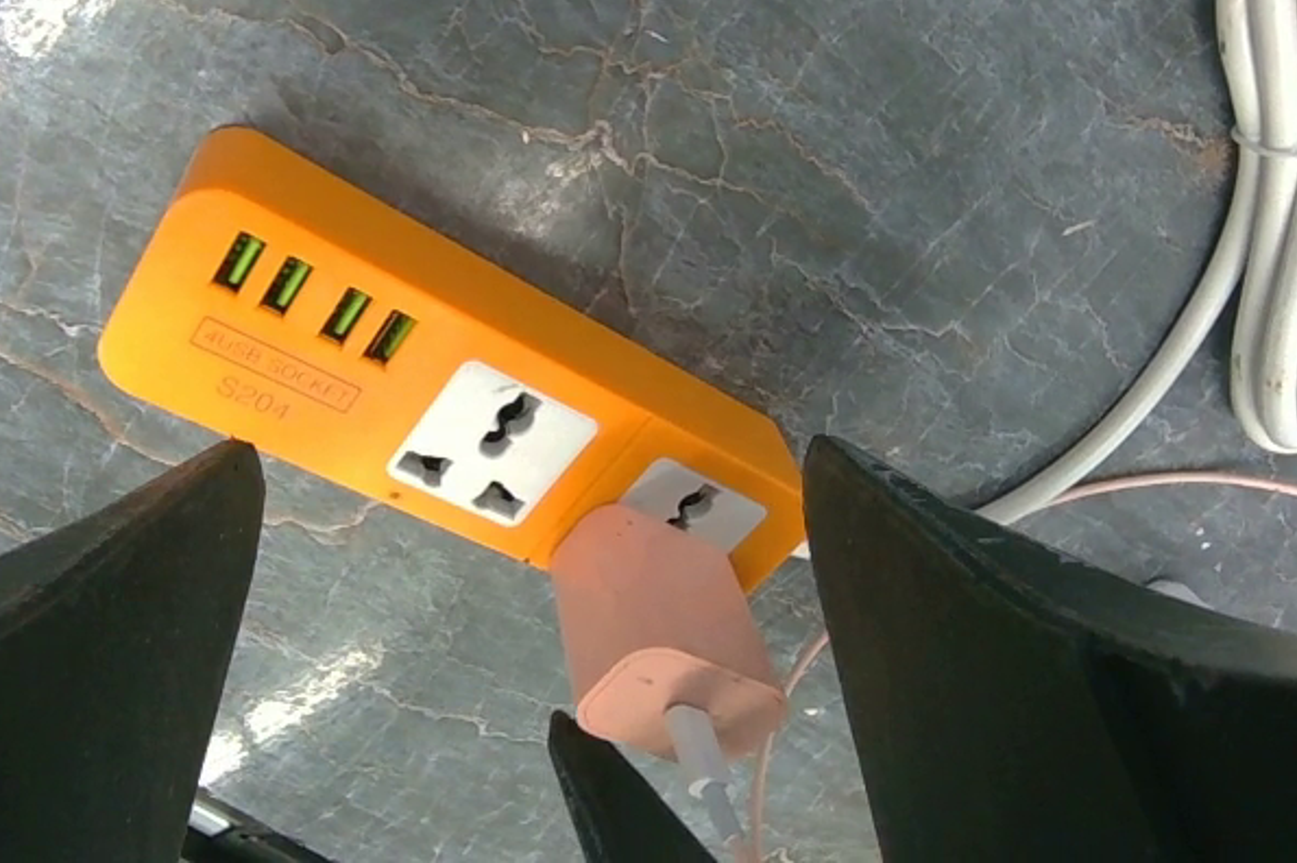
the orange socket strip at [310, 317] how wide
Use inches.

about 2 in

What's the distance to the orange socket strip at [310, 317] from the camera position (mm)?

about 178 mm

